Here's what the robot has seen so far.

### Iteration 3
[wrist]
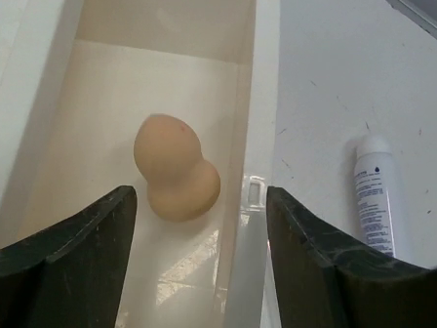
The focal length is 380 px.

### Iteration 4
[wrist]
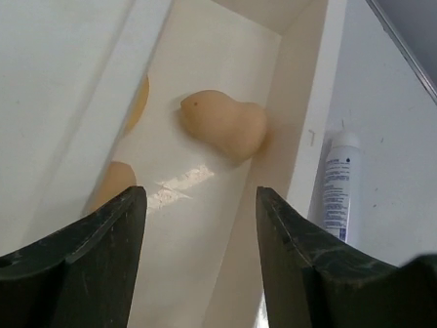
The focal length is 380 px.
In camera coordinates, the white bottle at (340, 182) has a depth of 16.8 in.
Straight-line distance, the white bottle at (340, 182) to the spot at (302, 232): 13.8 in.
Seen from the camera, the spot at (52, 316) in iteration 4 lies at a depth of 2.7 in.
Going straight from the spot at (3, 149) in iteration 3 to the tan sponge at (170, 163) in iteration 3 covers 2.7 in.
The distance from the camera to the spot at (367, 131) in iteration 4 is 19.9 in.
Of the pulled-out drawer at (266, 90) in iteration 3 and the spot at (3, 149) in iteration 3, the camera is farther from the pulled-out drawer at (266, 90) in iteration 3.
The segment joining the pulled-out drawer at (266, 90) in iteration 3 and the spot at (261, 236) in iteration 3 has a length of 2.7 in.
